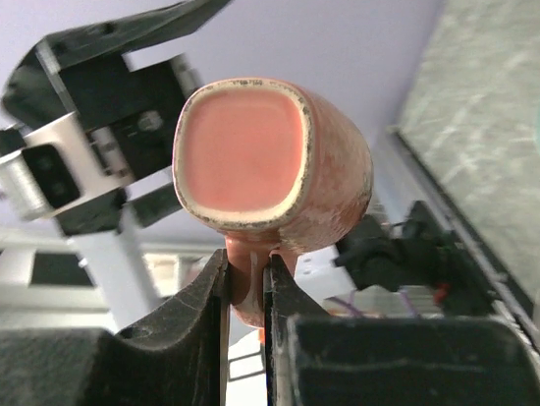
Point column 214, row 110 or point column 204, row 236, farther from camera?
Point column 204, row 236.
From the camera, how far is point column 449, row 33?
21.3 inches.
what is the distance from camera to point column 514, row 257 minus the distance to point column 337, row 145
11.0 inches.
